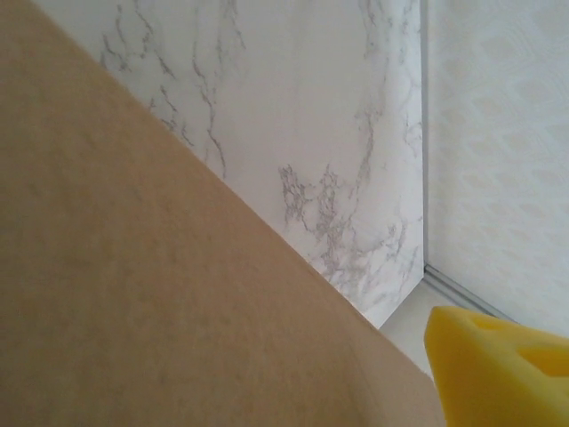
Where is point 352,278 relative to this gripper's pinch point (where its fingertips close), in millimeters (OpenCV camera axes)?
(93, 61, 376)

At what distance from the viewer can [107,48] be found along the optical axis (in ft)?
0.487

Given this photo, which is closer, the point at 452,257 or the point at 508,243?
the point at 508,243

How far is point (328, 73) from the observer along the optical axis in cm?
24.4

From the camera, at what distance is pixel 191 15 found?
0.165 m

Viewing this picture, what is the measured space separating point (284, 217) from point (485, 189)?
0.945 ft

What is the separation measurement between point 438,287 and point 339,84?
62.7 centimetres

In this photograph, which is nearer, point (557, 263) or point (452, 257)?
point (557, 263)

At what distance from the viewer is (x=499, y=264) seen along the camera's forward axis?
542mm

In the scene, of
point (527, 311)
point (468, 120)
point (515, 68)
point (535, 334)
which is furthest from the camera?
point (527, 311)

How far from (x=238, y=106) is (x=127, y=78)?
0.067m

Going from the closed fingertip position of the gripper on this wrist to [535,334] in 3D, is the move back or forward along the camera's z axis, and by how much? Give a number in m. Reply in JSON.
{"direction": "back", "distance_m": 0.022}

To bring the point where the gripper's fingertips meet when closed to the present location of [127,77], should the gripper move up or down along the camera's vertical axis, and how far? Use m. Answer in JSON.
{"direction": "up", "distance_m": 0.092}

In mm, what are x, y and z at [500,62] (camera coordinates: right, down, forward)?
(185, -127, 293)

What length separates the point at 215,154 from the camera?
0.708 ft

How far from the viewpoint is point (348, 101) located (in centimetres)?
27.4

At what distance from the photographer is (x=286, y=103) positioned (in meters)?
0.233

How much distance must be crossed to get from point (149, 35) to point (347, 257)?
32.9cm

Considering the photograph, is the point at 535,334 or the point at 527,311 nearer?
the point at 535,334

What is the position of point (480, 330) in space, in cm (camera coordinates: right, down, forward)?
(4.3, 2.6, 7.5)

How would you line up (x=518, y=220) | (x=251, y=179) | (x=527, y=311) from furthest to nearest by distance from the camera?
1. (x=527, y=311)
2. (x=518, y=220)
3. (x=251, y=179)

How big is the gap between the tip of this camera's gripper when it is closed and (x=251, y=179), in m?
0.163

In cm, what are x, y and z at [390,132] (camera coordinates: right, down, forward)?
(10.6, -7.8, 34.1)

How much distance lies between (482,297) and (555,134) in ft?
1.564

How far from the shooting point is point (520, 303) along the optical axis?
1.917 feet

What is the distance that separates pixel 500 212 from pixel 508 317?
0.334 m

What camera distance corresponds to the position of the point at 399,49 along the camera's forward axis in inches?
11.17
